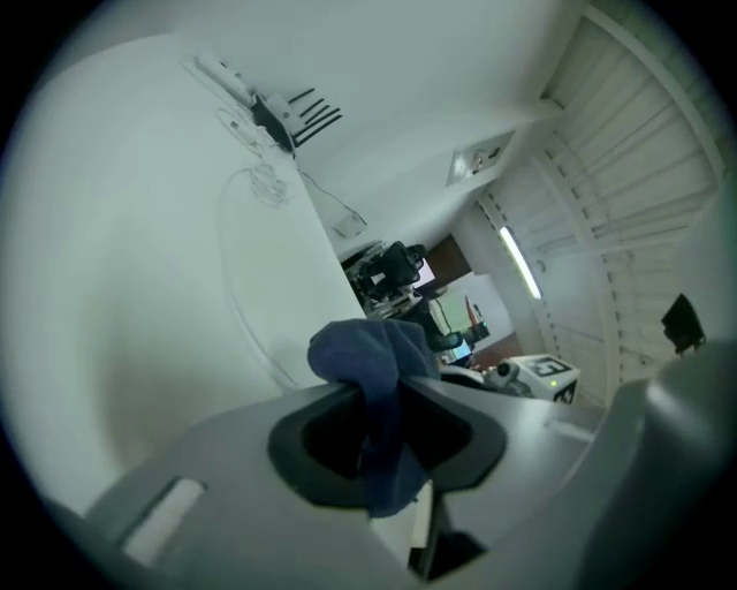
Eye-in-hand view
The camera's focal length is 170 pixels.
Prompt: Depth-wise, which is further back, the cloth or the spot at column 253, row 161? Answer "None" if you can't see it.
Response: I'd go with the spot at column 253, row 161.

Prompt: Depth-wise, the spot at column 445, row 335 or the spot at column 247, row 308: which comes first?
Response: The spot at column 247, row 308 is closer to the camera.

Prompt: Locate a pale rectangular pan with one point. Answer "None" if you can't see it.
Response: None

